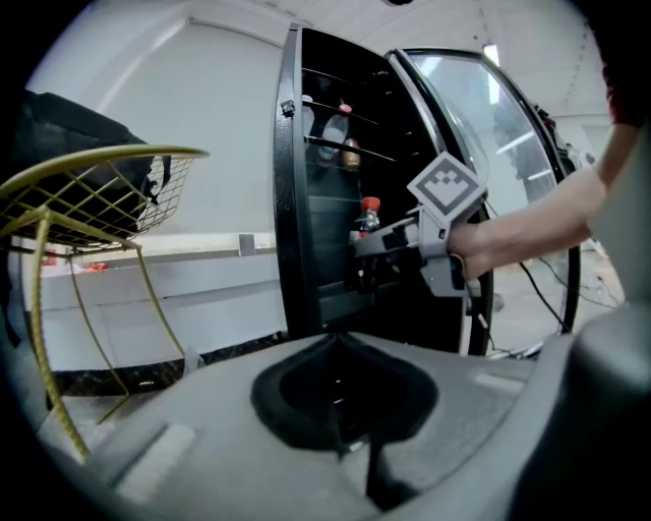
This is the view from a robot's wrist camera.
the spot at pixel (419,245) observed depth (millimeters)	158
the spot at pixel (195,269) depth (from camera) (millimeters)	375
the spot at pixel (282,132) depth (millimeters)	142
